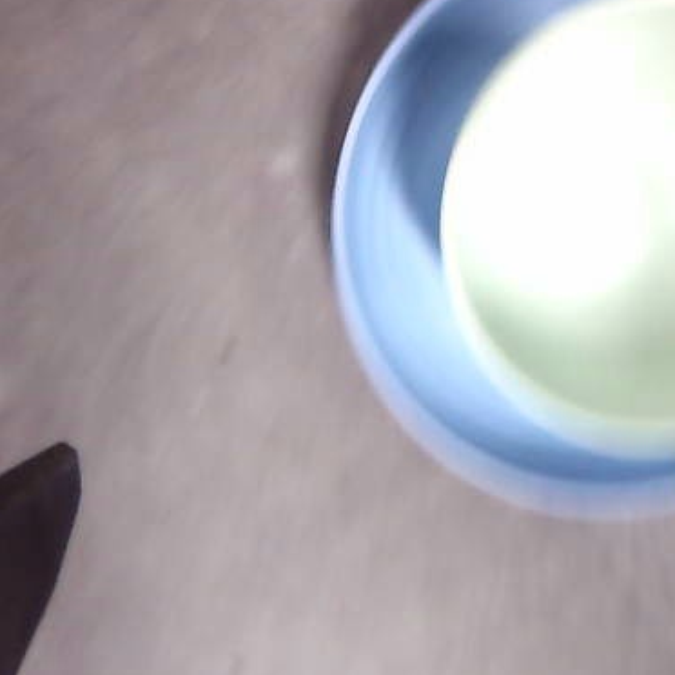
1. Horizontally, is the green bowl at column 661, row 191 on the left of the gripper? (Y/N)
N
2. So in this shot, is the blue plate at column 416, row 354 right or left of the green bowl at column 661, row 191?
Left
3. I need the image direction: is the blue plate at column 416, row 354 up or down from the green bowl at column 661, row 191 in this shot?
Down
